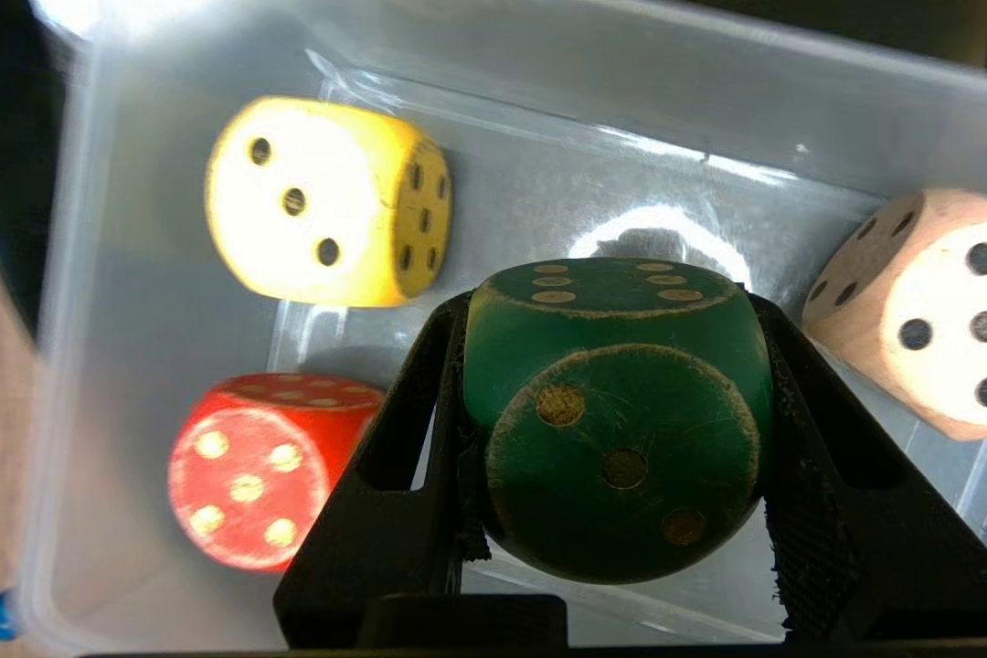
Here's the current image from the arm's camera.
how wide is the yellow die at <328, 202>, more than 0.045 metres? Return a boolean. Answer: true
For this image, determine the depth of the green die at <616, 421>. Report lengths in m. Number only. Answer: 0.076
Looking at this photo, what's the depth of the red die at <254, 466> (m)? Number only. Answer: 0.161
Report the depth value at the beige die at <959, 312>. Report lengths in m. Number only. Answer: 0.130
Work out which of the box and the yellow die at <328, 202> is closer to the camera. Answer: yellow die
